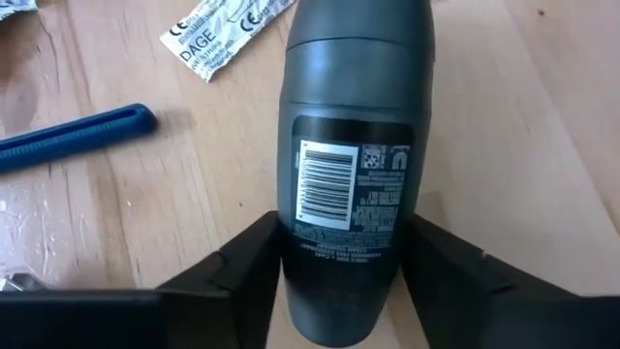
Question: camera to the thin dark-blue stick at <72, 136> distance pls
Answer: 11.3 cm.

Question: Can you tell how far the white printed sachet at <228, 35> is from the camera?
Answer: 12.4 cm.

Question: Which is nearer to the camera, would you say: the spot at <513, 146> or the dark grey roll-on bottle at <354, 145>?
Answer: The dark grey roll-on bottle at <354, 145>.

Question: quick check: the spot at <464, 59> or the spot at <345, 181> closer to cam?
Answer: The spot at <345, 181>.

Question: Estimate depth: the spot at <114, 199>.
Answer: 11.6 cm.

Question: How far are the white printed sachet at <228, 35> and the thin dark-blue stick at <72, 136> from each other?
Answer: 6.9 cm.

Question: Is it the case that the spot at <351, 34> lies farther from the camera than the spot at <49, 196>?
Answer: No.

